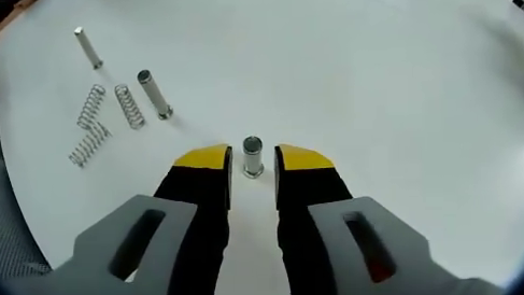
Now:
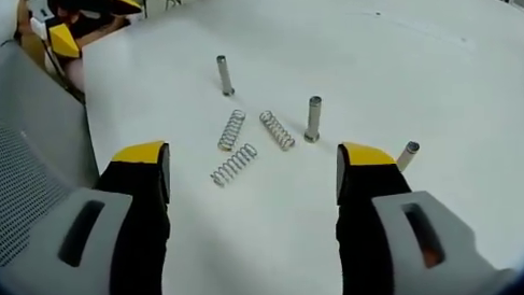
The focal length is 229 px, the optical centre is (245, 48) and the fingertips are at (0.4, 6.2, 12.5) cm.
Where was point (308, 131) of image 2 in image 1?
[157, 108]
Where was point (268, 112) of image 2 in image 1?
[123, 86]
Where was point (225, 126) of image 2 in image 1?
[84, 102]
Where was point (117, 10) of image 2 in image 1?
out of view
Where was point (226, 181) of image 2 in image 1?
[84, 160]
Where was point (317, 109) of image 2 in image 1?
[150, 84]
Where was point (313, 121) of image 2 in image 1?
[154, 97]
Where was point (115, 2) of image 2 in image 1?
out of view
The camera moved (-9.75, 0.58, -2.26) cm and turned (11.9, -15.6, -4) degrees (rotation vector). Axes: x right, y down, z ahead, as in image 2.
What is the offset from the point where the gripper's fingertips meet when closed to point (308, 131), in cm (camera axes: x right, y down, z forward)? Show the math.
In image 1: (157, 108)
Lens distortion: too large to triangulate
Estimated depth ≈ 21.7 cm
Right of the camera ≈ 6.4 cm
Down from the camera ≈ 8.5 cm
From the fingertips = (right, down, depth) − fingertips = (6.4, 8.5, 21.7) − (0.4, 6.2, 12.5) = (6.0, 2.3, 9.2) cm
Is that point where the fingertips would close? no
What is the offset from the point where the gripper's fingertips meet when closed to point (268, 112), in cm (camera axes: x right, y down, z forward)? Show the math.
In image 1: (123, 86)
Lens distortion: too large to triangulate
Estimated depth ≈ 26.0 cm
Right of the camera ≈ 2.7 cm
Down from the camera ≈ 7.5 cm
From the fingertips = (right, down, depth) − fingertips = (2.7, 7.5, 26.0) − (0.4, 6.2, 12.5) = (2.3, 1.3, 13.5) cm
Is that point where the fingertips would close? no
